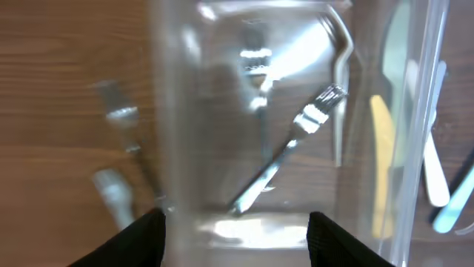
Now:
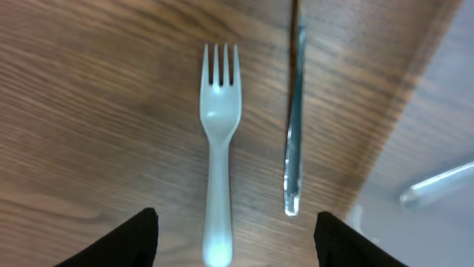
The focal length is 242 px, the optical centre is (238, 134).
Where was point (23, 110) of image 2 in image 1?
[30, 223]
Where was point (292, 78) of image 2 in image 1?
[147, 170]
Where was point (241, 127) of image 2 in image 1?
[134, 199]
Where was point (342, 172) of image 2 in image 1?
[195, 206]
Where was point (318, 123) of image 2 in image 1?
[170, 186]
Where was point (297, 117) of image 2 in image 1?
[158, 187]
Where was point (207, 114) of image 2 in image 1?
[115, 199]
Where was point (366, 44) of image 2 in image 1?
[173, 145]
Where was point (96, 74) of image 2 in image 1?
[58, 196]
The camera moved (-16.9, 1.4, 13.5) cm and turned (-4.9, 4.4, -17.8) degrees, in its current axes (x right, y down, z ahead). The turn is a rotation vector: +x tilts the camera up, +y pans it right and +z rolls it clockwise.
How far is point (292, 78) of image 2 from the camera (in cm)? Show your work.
Same point in image 1: (147, 170)
Lens distortion: small
With the camera's turn undone = (147, 170) rotated by (4.9, -4.4, 17.8) degrees = (122, 117)
Shift in x = 122 - 292 = -170 px
Pixels from centre = 122 - 238 = -116 px
Depth = (focal length × move right - pixels from centre × move ahead) / shift = (242 × (-16.9) - (-116) × 13.5) / (-170) = (-4089.8 - (-1566)) / (-170) = -2523.8 / (-170) = 14.8 cm
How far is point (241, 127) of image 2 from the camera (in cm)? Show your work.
Same point in image 1: (134, 199)
Lens distortion: small
With the camera's turn undone = (134, 199) rotated by (4.9, -4.4, 17.8) degrees = (101, 141)
Shift in x = 101 - 241 = -140 px
Pixels from centre = 101 - 238 = -137 px
Depth = (focal length × move right - pixels from centre × move ahead) / shift = (242 × (-16.9) - (-137) × 13.5) / (-140) = (-4089.8 - (-1849.5)) / (-140) = -2240.3 / (-140) = 16.0 cm
